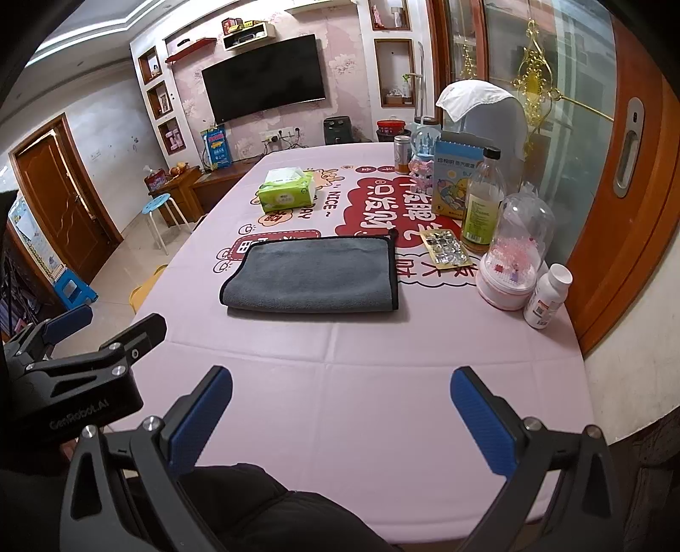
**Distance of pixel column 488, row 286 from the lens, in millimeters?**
359

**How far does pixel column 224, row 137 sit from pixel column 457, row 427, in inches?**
109.1

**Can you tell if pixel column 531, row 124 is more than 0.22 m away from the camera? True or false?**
true

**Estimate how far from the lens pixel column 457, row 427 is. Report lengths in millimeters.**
262

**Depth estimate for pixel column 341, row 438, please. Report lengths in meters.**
0.276

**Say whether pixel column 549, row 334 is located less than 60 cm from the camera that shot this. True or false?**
true

